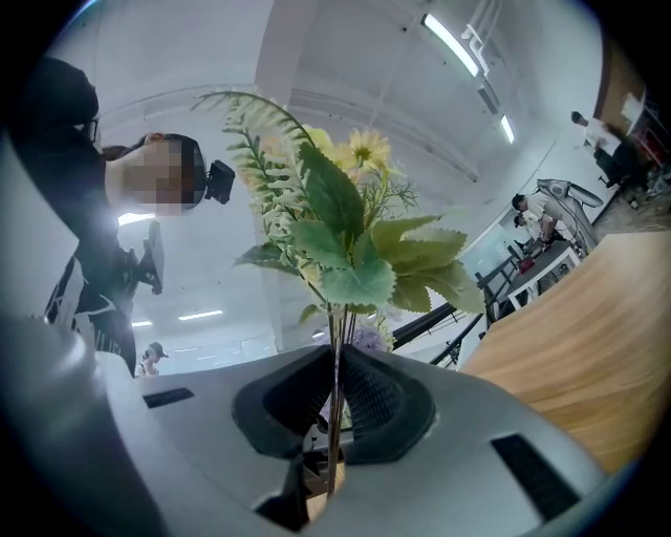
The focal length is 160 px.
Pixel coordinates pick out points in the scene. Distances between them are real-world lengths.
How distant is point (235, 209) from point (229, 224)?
1.218ft

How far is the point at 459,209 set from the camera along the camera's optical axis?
3.960 metres

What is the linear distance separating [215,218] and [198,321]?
334.1 centimetres

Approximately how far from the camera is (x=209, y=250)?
273.6 cm

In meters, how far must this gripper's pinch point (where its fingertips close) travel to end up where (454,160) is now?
4.581

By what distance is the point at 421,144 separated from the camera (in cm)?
229.1

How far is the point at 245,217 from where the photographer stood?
255.8cm

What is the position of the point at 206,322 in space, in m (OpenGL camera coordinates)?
(-3.837, -1.634, -3.754)

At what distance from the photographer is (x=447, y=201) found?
3.924m

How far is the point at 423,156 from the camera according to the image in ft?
8.295

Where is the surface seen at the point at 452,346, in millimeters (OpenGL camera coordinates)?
(692, -473, -759)

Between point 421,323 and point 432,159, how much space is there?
352.3cm

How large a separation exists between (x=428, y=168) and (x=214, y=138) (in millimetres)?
3771

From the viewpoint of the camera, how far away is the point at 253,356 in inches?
162.57

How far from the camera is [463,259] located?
15.694 ft

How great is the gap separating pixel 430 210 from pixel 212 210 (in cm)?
519.7

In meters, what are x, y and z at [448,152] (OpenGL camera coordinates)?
(2.414, 2.472, -2.539)

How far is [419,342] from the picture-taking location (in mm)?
5686

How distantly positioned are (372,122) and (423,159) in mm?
1447
